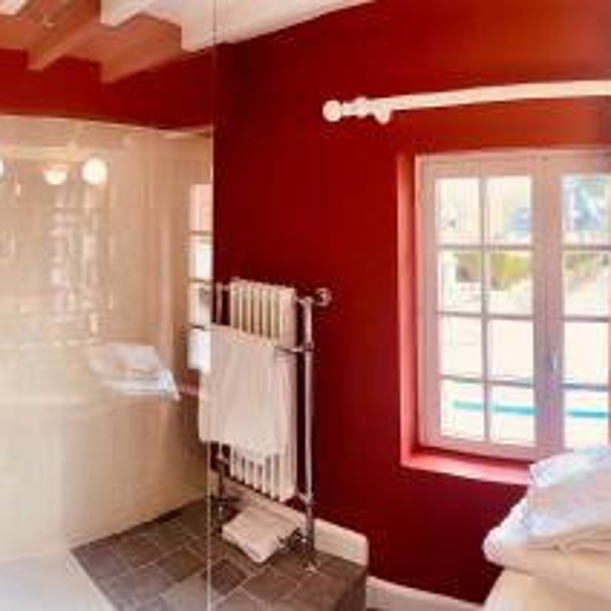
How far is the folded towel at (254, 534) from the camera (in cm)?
277.5
